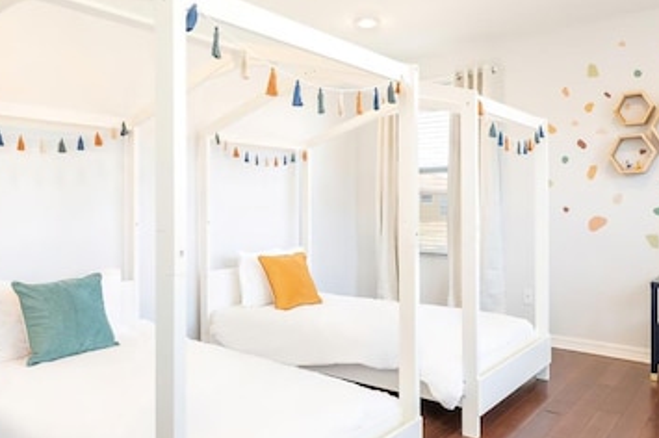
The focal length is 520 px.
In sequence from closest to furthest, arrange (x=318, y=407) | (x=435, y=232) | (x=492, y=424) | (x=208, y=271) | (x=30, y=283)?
(x=318, y=407), (x=492, y=424), (x=30, y=283), (x=208, y=271), (x=435, y=232)

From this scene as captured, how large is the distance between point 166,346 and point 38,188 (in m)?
2.34

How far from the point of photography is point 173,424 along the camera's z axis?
1.35m

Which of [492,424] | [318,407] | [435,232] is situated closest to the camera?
[318,407]

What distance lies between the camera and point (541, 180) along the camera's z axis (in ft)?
10.9

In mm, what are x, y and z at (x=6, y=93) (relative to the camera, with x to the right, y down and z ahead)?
(-1699, -667, 3224)

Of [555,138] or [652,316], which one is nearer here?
[652,316]

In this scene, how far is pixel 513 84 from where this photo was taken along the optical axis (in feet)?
13.8

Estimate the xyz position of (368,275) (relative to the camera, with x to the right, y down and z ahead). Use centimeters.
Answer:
(42, 57, 525)

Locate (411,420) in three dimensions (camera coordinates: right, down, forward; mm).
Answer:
(341, 823, 2076)

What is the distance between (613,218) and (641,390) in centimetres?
130

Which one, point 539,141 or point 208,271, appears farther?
point 208,271

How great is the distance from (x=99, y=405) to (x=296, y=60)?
4.79 ft

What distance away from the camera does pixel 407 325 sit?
2092 mm

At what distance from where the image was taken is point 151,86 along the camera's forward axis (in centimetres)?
376

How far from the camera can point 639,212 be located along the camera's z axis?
3.53 meters

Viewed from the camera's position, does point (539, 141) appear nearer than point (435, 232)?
Yes

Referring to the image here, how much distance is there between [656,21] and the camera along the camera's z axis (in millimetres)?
3461

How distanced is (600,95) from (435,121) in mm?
1452

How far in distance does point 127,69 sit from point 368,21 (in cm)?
167

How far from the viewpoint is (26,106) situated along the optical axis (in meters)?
3.08

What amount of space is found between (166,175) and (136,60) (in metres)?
2.63

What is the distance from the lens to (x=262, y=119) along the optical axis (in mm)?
4461
